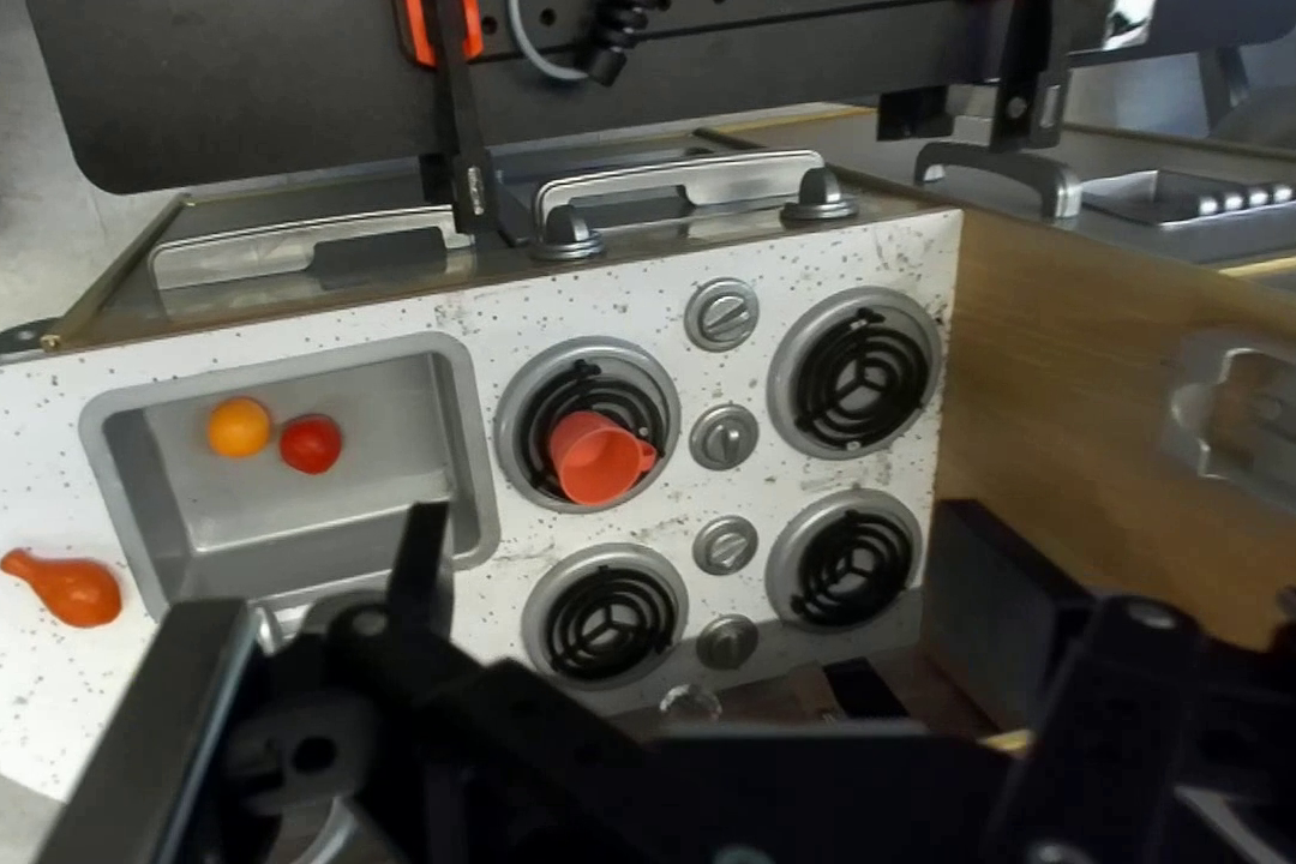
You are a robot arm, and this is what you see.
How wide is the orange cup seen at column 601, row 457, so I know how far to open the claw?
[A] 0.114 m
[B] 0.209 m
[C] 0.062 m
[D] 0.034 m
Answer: [C]
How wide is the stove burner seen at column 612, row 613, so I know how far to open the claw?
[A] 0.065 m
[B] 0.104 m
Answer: [B]
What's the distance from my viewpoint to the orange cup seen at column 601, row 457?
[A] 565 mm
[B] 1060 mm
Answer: [A]
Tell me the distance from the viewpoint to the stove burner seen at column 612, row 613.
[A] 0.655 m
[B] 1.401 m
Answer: [A]
